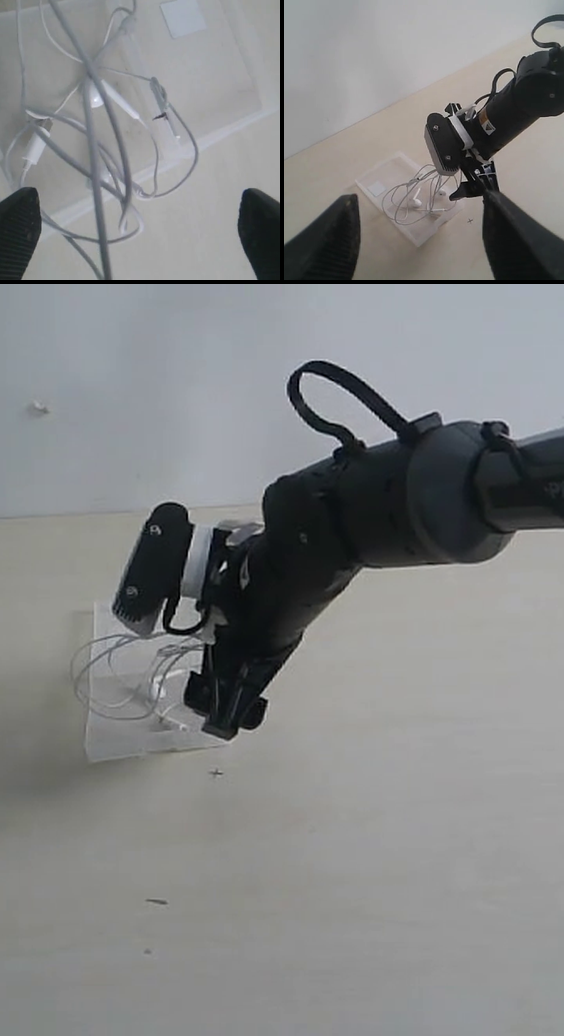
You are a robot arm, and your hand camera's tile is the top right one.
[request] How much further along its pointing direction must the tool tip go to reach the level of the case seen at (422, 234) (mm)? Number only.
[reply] 300
